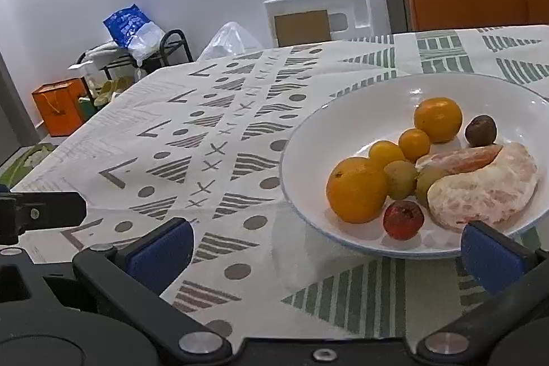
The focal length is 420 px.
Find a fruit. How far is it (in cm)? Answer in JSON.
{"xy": [358, 185], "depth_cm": 25.7}
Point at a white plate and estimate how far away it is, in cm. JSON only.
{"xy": [348, 124], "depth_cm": 34.8}
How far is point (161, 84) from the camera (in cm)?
60.4
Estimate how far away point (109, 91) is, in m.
2.073
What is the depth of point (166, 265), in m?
0.109
